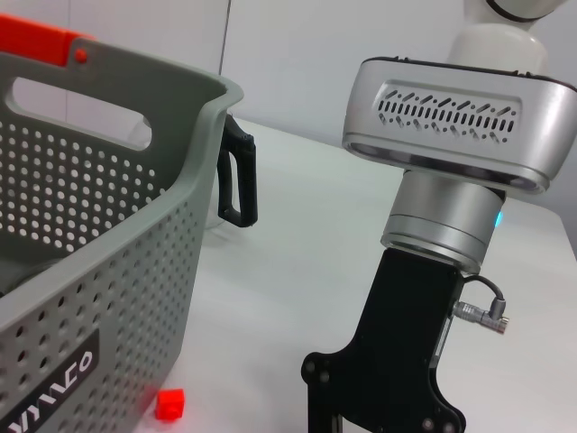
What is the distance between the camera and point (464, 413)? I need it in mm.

402

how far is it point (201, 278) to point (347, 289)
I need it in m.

0.139

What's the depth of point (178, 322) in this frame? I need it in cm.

34.6

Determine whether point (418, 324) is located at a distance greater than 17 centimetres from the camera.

Yes

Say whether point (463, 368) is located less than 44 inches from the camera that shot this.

Yes

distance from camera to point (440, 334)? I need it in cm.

26.9

